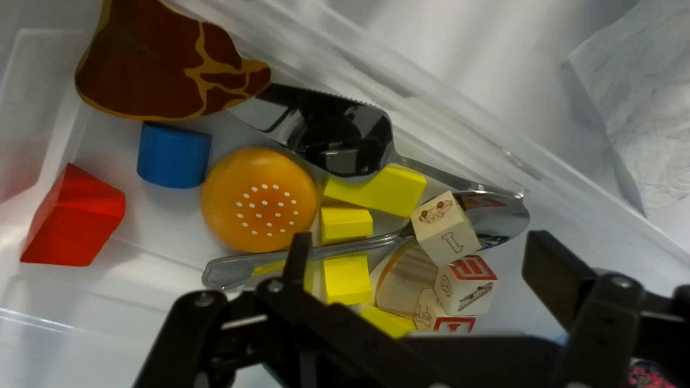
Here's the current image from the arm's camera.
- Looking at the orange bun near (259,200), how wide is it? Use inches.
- 2.7 in
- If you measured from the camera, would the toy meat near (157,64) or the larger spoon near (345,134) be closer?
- the toy meat
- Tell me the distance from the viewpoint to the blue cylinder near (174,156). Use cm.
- 21.6 cm
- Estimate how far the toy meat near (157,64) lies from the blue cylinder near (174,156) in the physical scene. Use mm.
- 48 mm
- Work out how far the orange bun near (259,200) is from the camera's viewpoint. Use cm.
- 23.3 cm
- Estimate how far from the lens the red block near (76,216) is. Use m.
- 0.202 m
